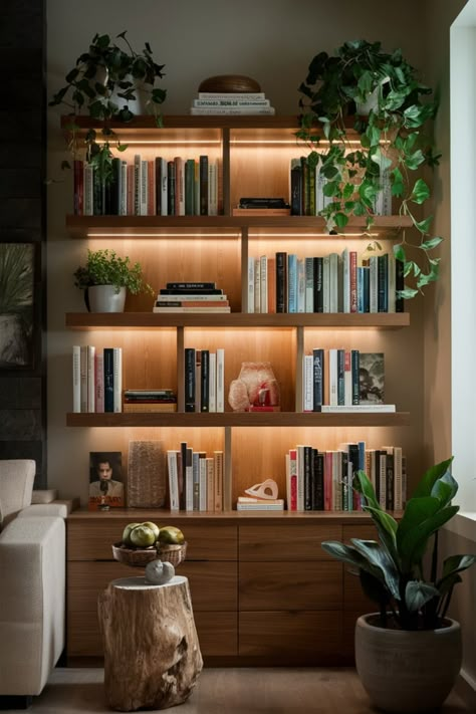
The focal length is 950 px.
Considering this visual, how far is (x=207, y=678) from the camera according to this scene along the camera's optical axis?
3.75 metres

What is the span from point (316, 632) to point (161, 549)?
825 millimetres

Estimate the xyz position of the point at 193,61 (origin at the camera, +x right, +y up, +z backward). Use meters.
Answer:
(-0.20, 1.33, -4.29)

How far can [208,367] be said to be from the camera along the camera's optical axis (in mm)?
4035

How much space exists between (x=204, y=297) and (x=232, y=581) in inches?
46.3

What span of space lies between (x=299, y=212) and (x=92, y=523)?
61.1 inches

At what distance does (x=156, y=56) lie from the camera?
14.0ft

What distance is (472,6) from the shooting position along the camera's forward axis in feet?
11.8

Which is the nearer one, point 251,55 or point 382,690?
point 382,690

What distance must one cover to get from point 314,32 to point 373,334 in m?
1.38

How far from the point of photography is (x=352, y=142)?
4.14m

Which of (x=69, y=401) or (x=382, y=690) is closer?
(x=382, y=690)

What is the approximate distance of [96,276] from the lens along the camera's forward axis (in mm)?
4016

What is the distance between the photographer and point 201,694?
355 cm

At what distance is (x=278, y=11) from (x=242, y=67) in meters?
0.31

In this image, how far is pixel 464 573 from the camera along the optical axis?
354 cm

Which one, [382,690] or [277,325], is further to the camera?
[277,325]

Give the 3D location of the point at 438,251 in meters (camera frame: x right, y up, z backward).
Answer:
(0.83, 0.44, -3.94)

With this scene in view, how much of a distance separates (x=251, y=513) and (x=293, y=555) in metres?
0.25

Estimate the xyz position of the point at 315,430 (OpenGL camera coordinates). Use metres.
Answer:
(0.35, -0.33, -4.25)

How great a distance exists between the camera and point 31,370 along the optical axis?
4.14m
